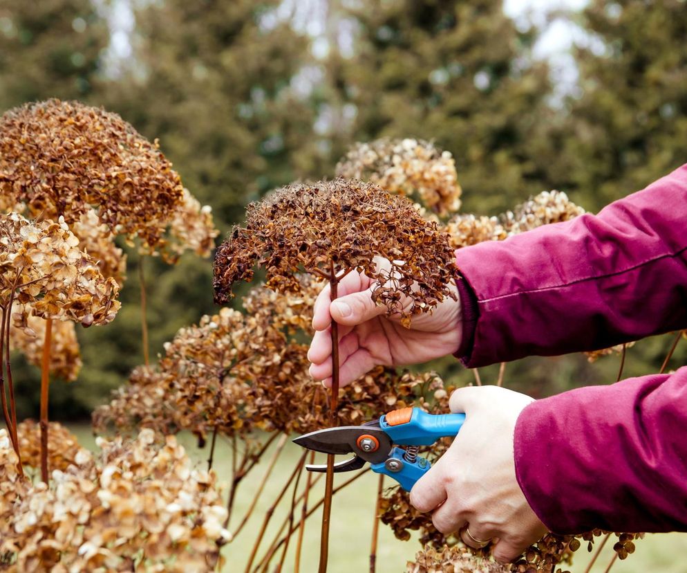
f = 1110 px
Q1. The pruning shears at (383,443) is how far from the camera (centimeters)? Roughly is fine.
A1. It's roughly 73 centimeters from the lens.

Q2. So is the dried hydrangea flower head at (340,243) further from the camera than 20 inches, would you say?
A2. yep

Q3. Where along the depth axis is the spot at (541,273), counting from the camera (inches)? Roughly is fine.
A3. Roughly 32 inches.

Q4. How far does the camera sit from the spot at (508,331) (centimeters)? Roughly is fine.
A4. It's roughly 82 centimeters from the lens.

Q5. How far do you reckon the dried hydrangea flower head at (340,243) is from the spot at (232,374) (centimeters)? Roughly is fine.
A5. Around 23 centimeters.

